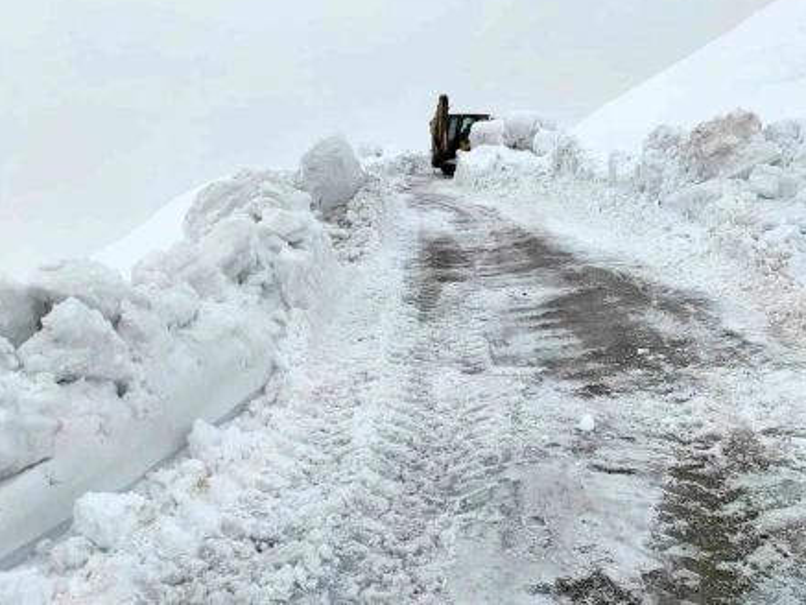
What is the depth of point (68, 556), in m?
3.062
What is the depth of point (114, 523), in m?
3.234
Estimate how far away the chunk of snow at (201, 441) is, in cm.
399.2
